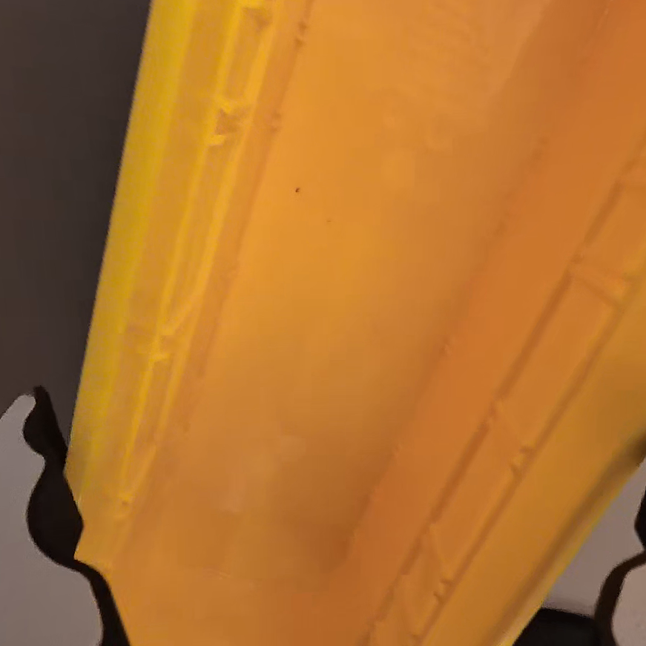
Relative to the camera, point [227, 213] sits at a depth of 16.8 cm.
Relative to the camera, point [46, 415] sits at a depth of 12.1 cm.
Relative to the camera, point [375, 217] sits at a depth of 20.8 cm.
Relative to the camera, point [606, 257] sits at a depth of 14.5 cm.
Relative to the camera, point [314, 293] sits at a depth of 21.7 cm.
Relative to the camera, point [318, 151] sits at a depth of 20.1 cm.
